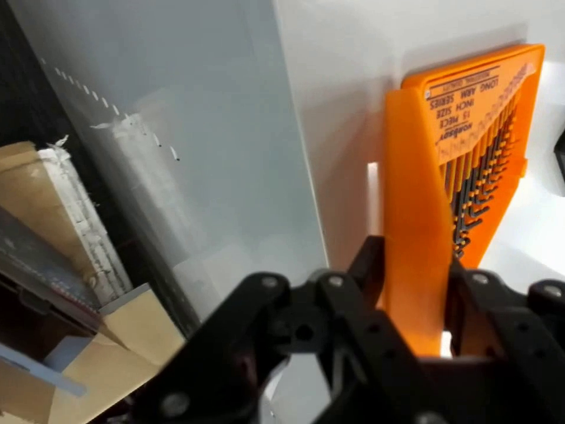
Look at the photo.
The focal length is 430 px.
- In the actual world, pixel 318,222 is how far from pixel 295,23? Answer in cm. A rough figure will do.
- The estimated distance from pixel 295,23 to pixel 318,222 is 11cm.
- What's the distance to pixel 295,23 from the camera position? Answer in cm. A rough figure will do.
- In this image, the depth of pixel 295,23 is roughly 19cm.
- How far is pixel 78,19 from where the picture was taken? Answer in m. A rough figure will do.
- The distance between the lens and pixel 78,19 is 0.52m.
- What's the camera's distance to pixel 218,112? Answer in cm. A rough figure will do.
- The distance between the lens and pixel 218,112 is 30cm.
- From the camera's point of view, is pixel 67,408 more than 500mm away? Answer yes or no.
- Yes
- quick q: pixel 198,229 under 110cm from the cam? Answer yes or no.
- Yes
